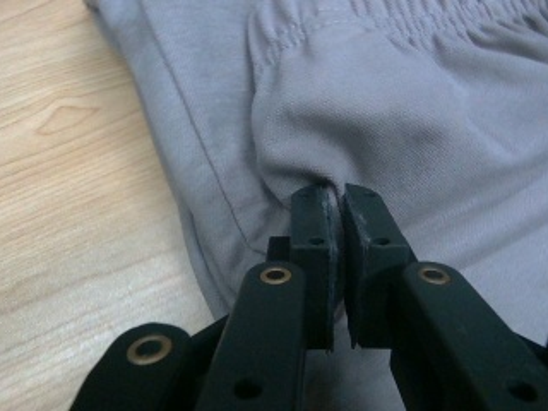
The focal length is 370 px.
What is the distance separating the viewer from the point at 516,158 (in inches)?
4.00

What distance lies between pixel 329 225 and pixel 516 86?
0.268 feet

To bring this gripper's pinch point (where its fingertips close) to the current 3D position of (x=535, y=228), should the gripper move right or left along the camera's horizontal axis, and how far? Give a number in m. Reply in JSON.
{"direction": "right", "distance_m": 0.056}

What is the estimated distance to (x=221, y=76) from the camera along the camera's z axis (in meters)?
0.118

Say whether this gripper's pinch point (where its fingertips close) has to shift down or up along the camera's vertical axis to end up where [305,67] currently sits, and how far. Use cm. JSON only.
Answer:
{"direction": "up", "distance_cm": 4.6}

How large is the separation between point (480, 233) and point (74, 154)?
131mm

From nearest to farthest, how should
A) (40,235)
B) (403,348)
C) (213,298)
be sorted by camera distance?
(403,348) → (213,298) → (40,235)

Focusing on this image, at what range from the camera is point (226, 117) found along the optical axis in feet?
0.357

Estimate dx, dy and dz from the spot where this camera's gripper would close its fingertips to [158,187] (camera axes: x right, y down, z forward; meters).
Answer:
(-0.055, -0.013, 0.013)

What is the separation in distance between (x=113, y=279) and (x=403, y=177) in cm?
8.7

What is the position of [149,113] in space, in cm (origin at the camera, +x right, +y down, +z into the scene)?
(-3.6, -2.7, 11.2)

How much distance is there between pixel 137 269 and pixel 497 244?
4.02 inches

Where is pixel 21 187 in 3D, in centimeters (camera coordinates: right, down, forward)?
(-8.2, -0.6, 12.6)

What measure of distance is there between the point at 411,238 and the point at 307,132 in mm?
40

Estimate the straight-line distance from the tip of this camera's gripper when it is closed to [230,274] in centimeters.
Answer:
3.5

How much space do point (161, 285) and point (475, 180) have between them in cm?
9.4

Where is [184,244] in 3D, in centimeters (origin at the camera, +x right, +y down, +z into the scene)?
(-2.5, 1.1, 10.8)

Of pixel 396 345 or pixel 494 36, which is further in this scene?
pixel 494 36

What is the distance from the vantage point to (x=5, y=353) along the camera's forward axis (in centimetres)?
10.2

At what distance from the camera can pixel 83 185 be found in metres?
0.126

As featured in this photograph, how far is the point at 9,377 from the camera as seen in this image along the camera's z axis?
100 millimetres

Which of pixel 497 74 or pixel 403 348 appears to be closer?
pixel 403 348

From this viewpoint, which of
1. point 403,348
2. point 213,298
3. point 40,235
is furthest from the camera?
point 40,235

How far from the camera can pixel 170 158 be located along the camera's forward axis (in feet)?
0.338

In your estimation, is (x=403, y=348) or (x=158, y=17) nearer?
(x=403, y=348)

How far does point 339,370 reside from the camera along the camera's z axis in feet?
0.279

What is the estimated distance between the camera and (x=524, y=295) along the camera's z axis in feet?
0.299
